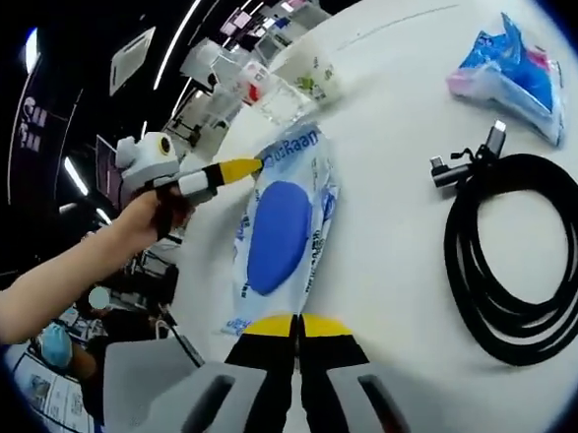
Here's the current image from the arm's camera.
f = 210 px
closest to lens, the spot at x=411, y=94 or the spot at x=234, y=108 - the spot at x=411, y=94
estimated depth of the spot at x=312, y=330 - 0.089 meters
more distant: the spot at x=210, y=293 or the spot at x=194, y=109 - the spot at x=194, y=109
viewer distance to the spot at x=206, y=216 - 0.415 meters
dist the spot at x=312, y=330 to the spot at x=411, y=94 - 0.204 meters
